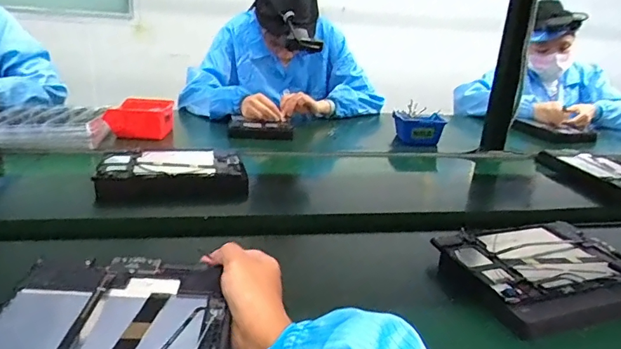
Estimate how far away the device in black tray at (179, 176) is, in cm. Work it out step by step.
Edge pixels: (91, 178), (247, 171)
Actual size ≈ 27.5 cm
Size in pixels = √((247 - 91)² + (178 - 171)²) = 156 px
Focal length ≈ 460 px
Depth = focal length × actual size / size in pixels = 460 × 27.5 / 156 = 81.1 cm
